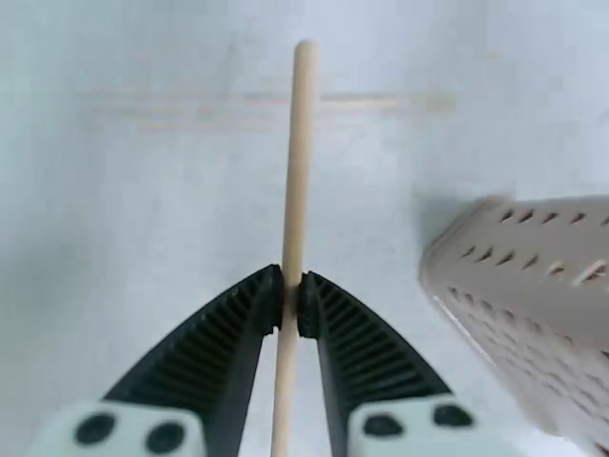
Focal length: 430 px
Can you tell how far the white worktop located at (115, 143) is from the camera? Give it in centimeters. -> 21.4 centimeters from the camera.
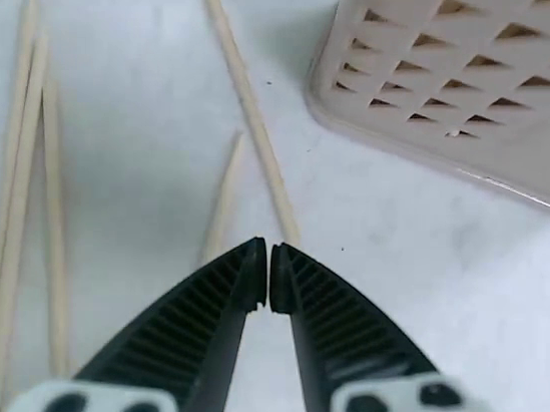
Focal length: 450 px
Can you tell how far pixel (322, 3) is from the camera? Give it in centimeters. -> 22.6 centimeters from the camera.
